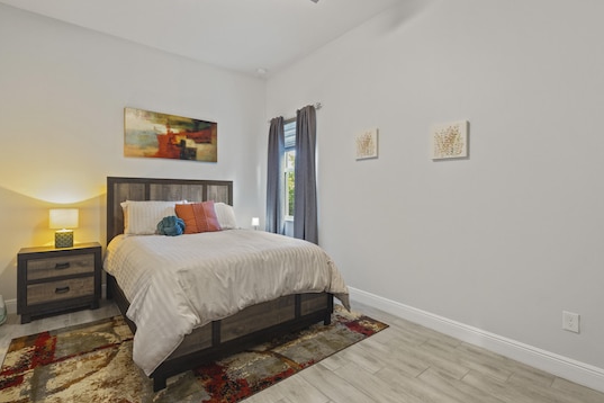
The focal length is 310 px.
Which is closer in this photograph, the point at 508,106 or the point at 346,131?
the point at 508,106

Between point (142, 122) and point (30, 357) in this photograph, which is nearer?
point (30, 357)

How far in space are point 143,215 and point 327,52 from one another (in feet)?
9.30

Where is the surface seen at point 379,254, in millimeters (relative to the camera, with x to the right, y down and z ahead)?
(790, 540, 3123)

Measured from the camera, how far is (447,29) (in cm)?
255

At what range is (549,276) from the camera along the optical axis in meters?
2.06

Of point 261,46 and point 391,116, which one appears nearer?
point 391,116

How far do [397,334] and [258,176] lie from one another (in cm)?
307

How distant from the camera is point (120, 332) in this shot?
2.52m

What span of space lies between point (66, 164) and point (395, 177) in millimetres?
3426

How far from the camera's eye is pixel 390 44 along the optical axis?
298 centimetres

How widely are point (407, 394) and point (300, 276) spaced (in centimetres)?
103

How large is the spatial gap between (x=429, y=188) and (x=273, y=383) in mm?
1951

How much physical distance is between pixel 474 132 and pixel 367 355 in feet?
6.17

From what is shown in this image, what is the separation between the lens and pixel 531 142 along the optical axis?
2108 mm

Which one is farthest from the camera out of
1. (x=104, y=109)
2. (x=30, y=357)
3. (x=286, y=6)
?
(x=104, y=109)

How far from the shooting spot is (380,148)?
10.2 feet

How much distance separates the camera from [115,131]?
3.52 metres

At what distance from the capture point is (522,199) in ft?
7.09

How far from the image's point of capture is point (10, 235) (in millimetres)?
2957

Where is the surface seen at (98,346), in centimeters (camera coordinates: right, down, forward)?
(-152, 108, 229)

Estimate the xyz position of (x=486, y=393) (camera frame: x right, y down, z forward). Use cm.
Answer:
(108, 112, 182)

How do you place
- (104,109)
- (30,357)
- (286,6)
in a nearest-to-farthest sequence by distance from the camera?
(30,357)
(286,6)
(104,109)
